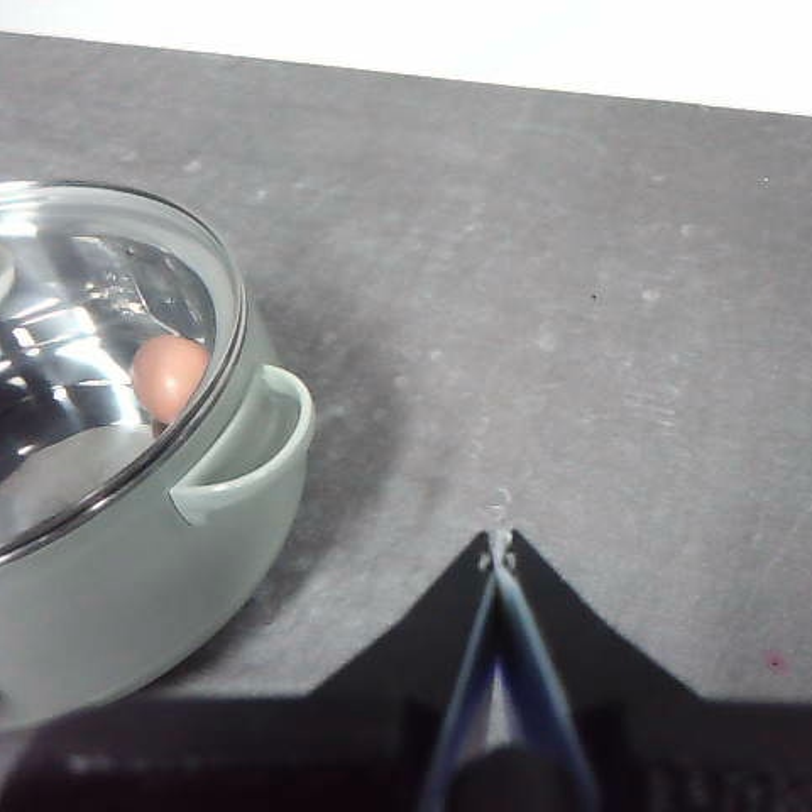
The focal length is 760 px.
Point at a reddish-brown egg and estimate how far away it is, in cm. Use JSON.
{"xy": [170, 376], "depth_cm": 38.9}
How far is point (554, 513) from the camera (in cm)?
42.5
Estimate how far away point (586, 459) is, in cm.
44.8
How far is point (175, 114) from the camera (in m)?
0.722
